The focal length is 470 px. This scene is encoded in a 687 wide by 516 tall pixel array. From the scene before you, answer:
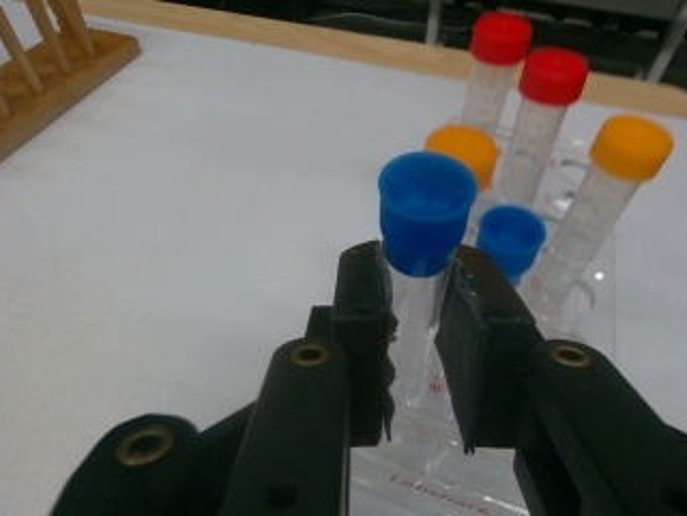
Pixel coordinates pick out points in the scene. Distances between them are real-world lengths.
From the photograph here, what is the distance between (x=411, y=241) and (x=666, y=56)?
1.754 meters

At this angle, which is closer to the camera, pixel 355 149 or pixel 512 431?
pixel 512 431

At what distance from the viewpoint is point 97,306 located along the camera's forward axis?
0.243m

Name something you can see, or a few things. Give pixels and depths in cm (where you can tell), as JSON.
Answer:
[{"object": "clear rack", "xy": [469, 474]}, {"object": "blue-capped tube", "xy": [424, 244], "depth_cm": 7.1}]

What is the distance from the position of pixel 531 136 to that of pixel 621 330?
12.5cm

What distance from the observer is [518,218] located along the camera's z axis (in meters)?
0.116

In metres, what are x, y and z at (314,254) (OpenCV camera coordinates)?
(-0.016, -0.002, 0.264)

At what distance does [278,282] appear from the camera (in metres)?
0.251

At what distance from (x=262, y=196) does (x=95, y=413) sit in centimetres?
15.0

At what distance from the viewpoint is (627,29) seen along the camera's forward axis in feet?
5.833

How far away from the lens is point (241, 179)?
12.08 inches

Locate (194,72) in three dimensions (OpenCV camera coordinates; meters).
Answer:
(-0.125, -0.156, 0.397)

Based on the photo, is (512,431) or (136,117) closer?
(512,431)

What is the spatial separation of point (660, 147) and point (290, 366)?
4.98 inches

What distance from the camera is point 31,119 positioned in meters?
0.333

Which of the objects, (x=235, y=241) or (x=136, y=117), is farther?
(x=136, y=117)

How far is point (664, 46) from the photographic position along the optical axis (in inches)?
54.04

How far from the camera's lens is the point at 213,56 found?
416 mm
